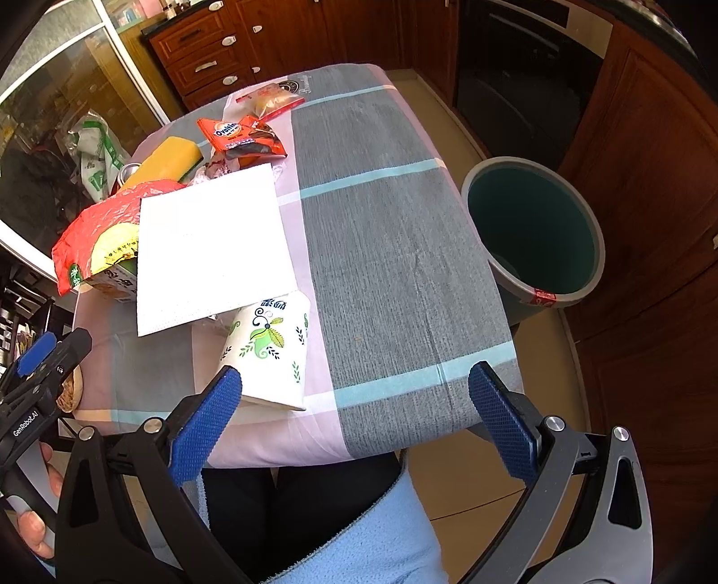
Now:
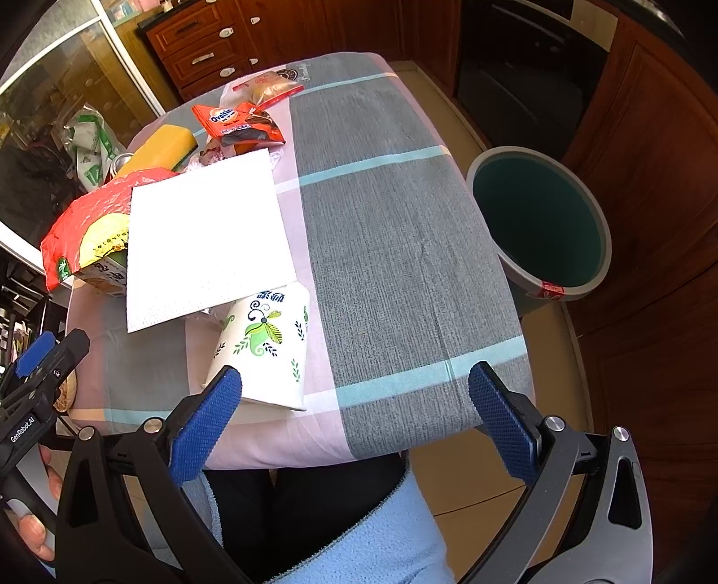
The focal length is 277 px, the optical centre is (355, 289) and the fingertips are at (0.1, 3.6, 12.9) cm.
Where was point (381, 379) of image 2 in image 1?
[376, 382]
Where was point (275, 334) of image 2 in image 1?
[277, 338]
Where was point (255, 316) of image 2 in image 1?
[259, 322]
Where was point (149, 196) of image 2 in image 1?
[157, 207]
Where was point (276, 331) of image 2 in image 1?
[279, 336]
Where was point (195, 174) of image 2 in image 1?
[201, 187]
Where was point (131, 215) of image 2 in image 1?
[140, 225]
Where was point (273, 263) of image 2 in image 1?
[275, 273]
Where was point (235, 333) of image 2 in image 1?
[240, 338]
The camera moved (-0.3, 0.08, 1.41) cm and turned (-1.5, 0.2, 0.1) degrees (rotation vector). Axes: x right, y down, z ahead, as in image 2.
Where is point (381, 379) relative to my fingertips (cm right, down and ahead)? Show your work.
Match in image 1: (376, 382)
Lens distortion: small
Without the rotation = (376, 382) rotated by (1.5, -0.2, -0.1) degrees = (375, 374)
Disparity in x = 375 - 381 = -6 px, too small to triangulate
Depth ~ 18.9 cm
Right of the camera ~ 1.8 cm
Down from the camera ~ 6.4 cm
Offset = (right, down, depth) - fingertips = (1.8, 6.4, 18.9) - (0.1, 3.6, 12.9) = (1.7, 2.8, 6.0) cm
Between the fingers? no
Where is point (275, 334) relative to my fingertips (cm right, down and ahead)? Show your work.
Match in image 1: (277, 338)
Lens distortion: small
Without the rotation = (277, 338) rotated by (1.5, -0.2, -0.1) degrees = (276, 331)
Disparity in y = 331 - 334 = -3 px, too small to triangulate
Depth ~ 15.3 cm
Right of the camera ~ -4.6 cm
Down from the camera ~ 2.5 cm
Offset = (right, down, depth) - fingertips = (-4.6, 2.5, 15.3) - (0.1, 3.6, 12.9) = (-4.7, -1.1, 2.4) cm
Between the fingers? no
